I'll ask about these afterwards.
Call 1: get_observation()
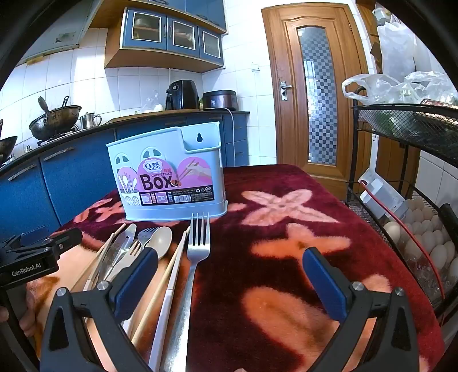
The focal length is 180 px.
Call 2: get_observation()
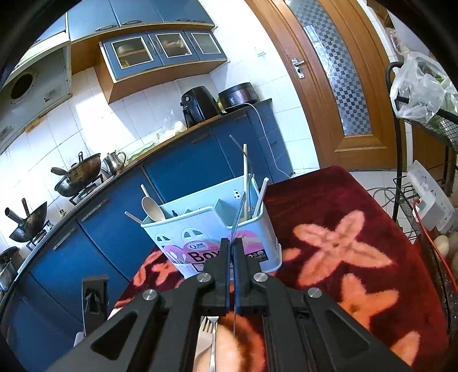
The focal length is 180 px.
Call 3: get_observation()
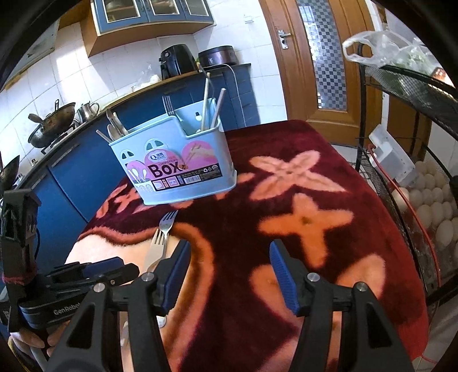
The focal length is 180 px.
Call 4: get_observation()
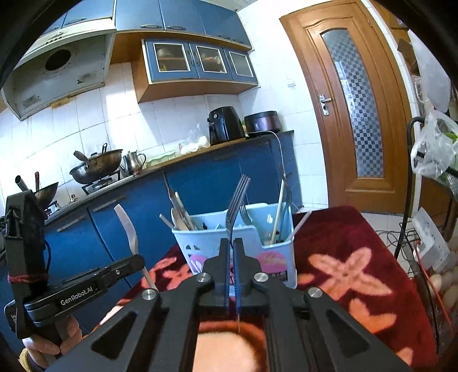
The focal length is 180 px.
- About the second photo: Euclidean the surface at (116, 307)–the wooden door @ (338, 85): 166.1 cm.
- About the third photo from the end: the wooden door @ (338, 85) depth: 92.6 cm.
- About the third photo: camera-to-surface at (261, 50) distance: 108.3 cm.
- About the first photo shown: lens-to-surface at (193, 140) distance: 28.1 cm.
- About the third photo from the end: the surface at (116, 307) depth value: 28.0 cm.
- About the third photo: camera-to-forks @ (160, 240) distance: 22.2 cm.
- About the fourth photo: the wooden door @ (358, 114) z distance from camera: 97.5 cm.
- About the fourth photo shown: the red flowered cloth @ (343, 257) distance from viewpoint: 27.8 cm.
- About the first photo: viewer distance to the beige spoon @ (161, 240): 19.1 cm.
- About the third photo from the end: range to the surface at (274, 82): 122.9 cm.
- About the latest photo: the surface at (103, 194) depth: 57.2 cm.
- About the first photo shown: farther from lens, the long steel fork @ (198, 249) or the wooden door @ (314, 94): The wooden door.
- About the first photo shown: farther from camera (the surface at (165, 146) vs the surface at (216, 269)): The surface at (165, 146).
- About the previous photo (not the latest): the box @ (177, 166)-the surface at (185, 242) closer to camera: The surface at (185, 242).
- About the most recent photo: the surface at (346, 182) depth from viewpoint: 127.1 cm.
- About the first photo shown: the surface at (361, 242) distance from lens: 15.7 cm.
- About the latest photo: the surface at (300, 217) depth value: 48.3 cm.
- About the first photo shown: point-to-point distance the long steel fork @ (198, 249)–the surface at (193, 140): 18.3 cm.
